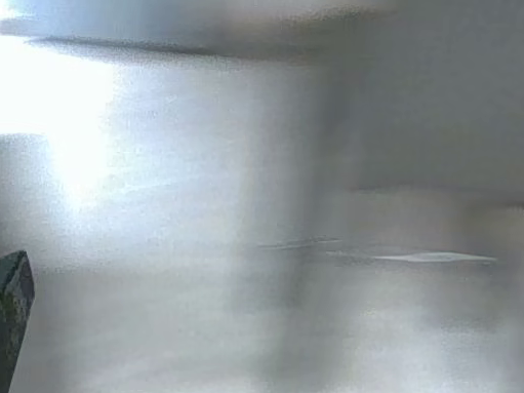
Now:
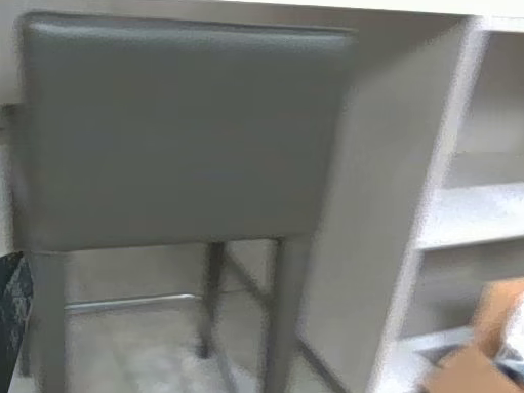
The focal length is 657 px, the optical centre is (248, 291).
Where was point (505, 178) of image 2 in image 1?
out of view
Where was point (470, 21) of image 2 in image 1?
out of view
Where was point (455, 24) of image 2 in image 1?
out of view
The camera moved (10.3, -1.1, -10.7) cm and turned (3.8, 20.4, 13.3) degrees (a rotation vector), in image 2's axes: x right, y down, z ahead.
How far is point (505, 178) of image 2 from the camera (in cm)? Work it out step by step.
Same point in image 1: out of view, so can't triangulate
Depth ≈ 130.2 cm
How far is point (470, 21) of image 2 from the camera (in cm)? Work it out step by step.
Same point in image 1: out of view, so can't triangulate
Depth ≈ 84.2 cm
